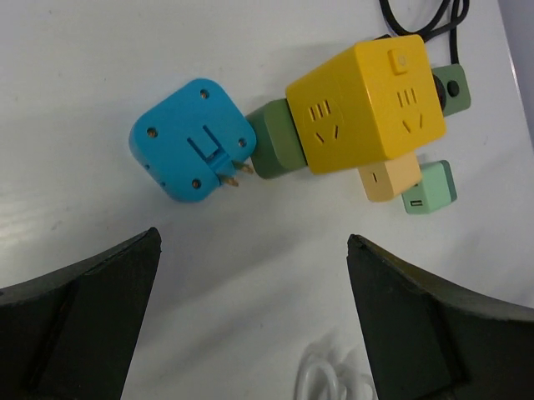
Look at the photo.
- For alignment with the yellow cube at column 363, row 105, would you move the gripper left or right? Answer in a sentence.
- To line up with the yellow cube at column 363, row 105, the gripper must shift right.
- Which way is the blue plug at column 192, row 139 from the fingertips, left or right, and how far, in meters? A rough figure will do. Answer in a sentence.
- With respect to the gripper tips, the lateral displacement of the blue plug at column 192, row 139 is 0.04 m left.
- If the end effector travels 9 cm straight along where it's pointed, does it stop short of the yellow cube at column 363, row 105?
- No.
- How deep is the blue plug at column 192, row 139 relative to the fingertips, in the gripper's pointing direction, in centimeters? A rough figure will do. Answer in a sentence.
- In the gripper's forward direction, the gap from the tips to the blue plug at column 192, row 139 measures 6 cm.
